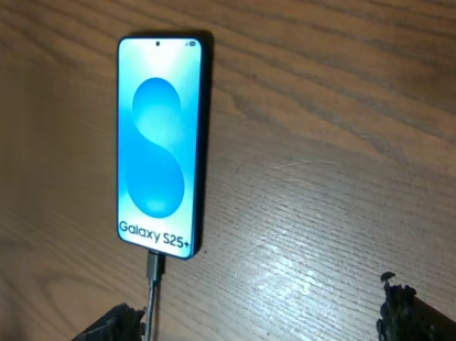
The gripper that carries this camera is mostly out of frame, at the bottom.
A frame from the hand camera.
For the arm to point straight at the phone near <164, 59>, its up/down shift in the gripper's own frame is 6 cm up.
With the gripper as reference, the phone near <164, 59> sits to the left.
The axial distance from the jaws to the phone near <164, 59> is 19 cm.
